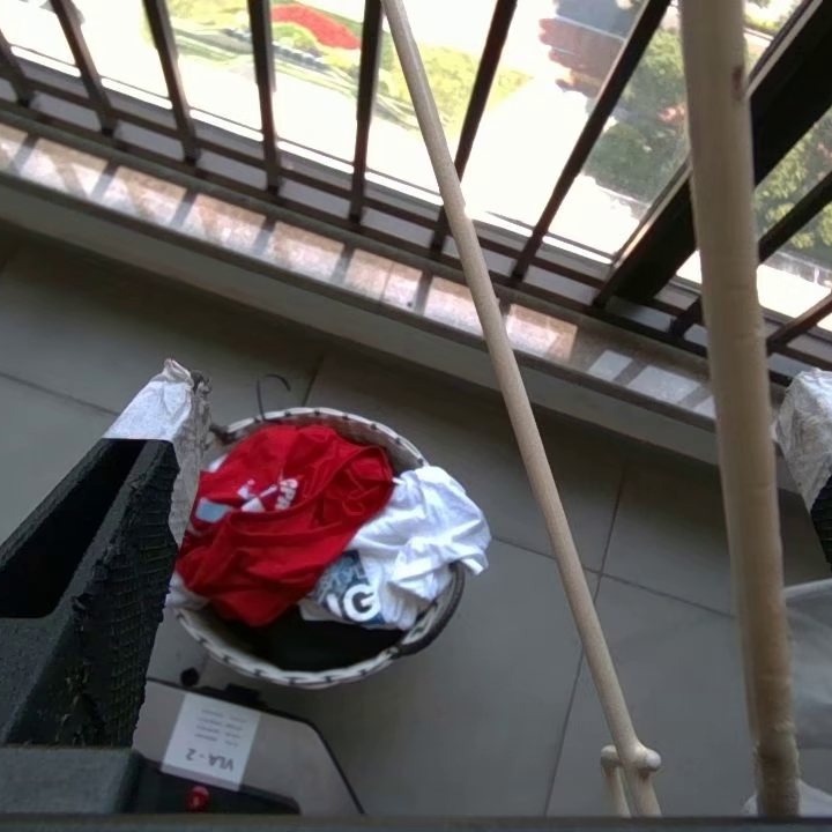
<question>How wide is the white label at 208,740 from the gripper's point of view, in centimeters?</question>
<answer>10.0 centimeters.</answer>
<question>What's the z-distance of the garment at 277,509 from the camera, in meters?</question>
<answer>0.878 meters.</answer>
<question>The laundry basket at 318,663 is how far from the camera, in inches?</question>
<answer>36.7 inches.</answer>
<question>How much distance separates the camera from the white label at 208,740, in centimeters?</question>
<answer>94.3 centimeters.</answer>
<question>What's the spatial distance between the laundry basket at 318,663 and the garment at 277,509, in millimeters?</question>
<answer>210 millimeters.</answer>
